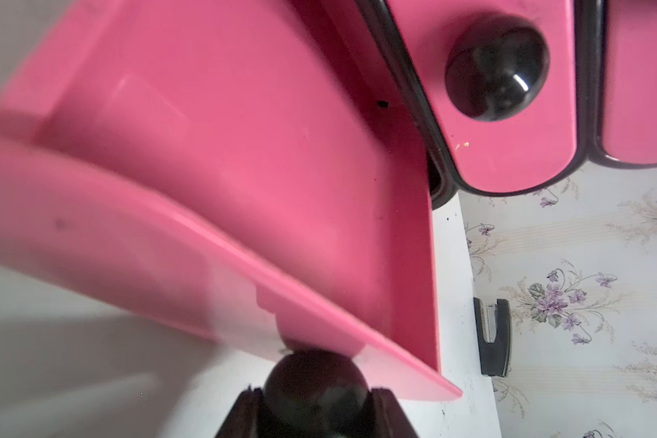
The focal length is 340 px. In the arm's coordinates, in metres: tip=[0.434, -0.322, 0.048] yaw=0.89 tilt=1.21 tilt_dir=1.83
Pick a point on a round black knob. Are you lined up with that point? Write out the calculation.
Round black knob: at (495, 74)
Spot straight below the gripper: (230, 398)
Offset right in the image ≈ 0.009 m
Offset up in the image ≈ 0.089 m
Image right, in the arm's axes = (cos(yaw), sin(yaw)) = (cos(0.89), sin(0.89)) = (0.629, 0.777)
Image up, in the arm's axes = (-sin(yaw), cos(yaw)) = (-0.777, 0.629)
Move = offset right · image right + offset up · image up = 0.009 · (0.629, 0.777) + 0.089 · (-0.777, 0.629) = (-0.063, 0.063) m
Goal = tip + move = (0.434, -0.322) + (-0.063, 0.063) = (0.371, -0.259) m
Length of the move = √((-0.063)² + 0.063²) = 0.089 m
Lined up (within 0.02 m)? 0.089 ≥ 0.02, so no
